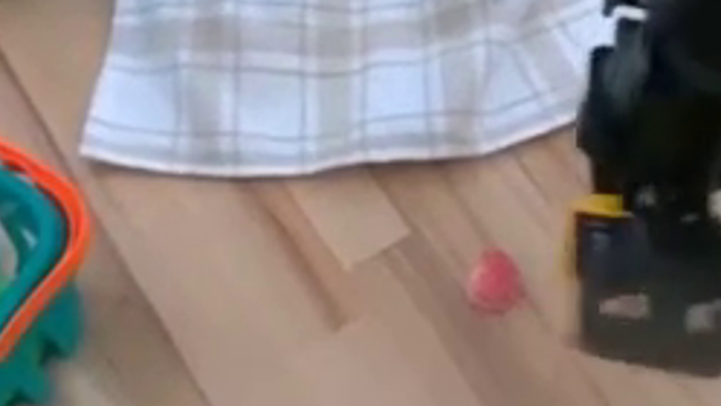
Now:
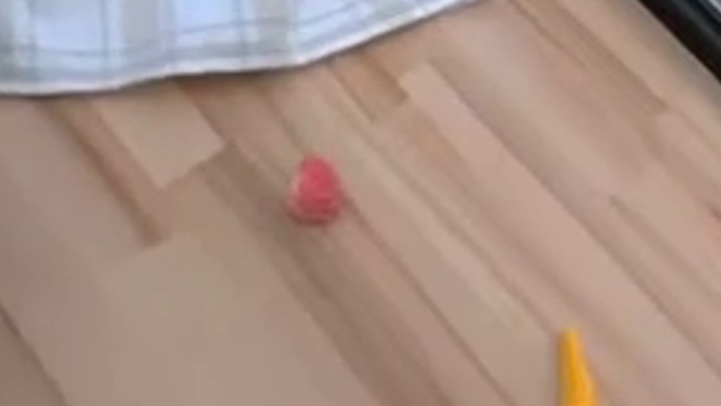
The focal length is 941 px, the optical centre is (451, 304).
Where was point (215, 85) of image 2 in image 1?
[403, 172]
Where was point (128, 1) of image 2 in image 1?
[325, 89]
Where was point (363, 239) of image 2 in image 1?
[537, 329]
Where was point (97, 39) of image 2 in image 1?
[294, 125]
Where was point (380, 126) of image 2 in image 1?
[561, 216]
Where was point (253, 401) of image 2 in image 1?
out of view
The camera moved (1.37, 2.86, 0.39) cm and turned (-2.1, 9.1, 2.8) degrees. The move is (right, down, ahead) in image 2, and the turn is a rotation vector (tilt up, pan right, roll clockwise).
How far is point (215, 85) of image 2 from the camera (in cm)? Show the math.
Same point in image 1: (403, 172)
Lens distortion: small
With the camera's turn undone = (403, 172) rotated by (2.1, -9.1, -2.8) degrees = (242, 140)
Shift in y = 140 - 85 = 55 px
Pixels from centre = 140 - 304 = -164 px
Depth = (focal length * move down - pixels from centre * move ahead) / shift = (941 * 2.86 - (-164) * 0.39) / 55 = (2691.26 - (-63.96)) / 55 = 2755.22 / 55 = 50.1 cm
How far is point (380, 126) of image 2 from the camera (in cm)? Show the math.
Same point in image 1: (561, 216)
Lens distortion: small
With the camera's turn undone = (561, 216) rotated by (2.1, -9.1, -2.8) degrees = (406, 180)
Shift in y = 180 - 126 = 54 px
Pixels from centre = 180 - 304 = -124 px
Depth = (focal length * move down - pixels from centre * move ahead) / shift = (941 * 2.86 - (-124) * 0.39) / 54 = (2691.26 - (-48.36)) / 54 = 2739.62 / 54 = 50.7 cm
